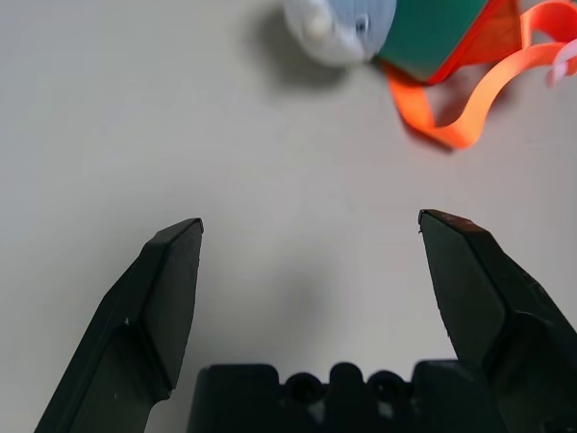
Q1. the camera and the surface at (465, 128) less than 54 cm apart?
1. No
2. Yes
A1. 2.

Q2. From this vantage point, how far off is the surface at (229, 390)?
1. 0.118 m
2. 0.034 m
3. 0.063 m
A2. 3.

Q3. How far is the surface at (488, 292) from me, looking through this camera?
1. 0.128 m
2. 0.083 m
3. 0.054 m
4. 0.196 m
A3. 2.

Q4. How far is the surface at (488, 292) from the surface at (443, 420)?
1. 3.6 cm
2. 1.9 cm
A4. 1.

